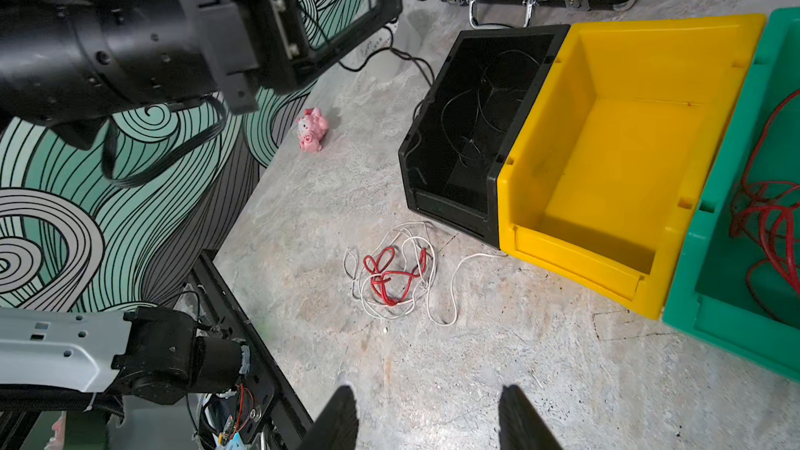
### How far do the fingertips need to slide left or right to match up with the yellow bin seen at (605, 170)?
right by 159mm

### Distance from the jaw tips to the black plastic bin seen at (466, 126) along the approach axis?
around 327mm

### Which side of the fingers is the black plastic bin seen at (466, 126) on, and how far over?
right by 53mm

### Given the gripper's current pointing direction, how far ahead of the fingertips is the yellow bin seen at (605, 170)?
around 215mm

